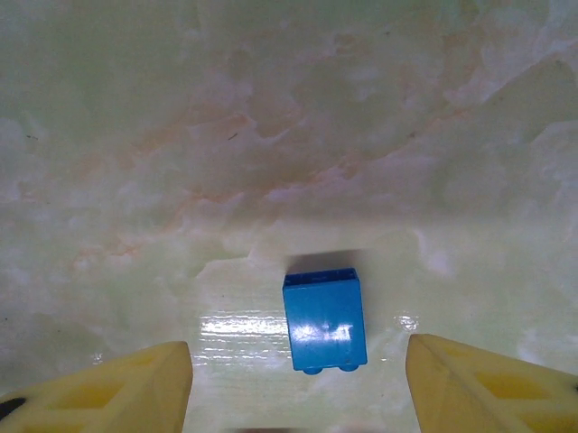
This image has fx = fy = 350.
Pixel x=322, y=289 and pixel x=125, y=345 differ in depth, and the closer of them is pixel x=322, y=289.
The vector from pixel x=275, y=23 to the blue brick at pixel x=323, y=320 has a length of 123 mm.
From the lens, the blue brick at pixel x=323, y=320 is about 145 mm away.
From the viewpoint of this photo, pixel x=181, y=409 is 86 mm away.
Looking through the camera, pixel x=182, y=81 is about 148 mm away.
